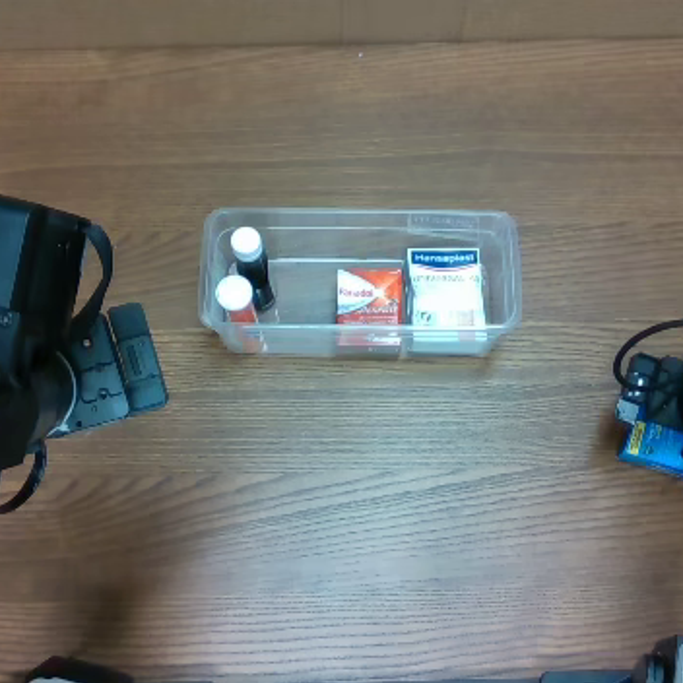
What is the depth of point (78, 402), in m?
0.518
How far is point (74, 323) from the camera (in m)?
0.518
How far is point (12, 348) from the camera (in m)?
0.391
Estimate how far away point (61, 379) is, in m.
0.470
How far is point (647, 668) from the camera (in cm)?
70.6
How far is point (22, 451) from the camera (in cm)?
39.0
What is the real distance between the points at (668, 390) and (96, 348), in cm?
53.5
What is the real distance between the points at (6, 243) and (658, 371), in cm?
61.8
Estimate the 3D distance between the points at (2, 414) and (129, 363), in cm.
18.0
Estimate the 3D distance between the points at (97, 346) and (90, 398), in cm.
3.1
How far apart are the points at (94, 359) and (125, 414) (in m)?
0.037
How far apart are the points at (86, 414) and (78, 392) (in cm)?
1.6
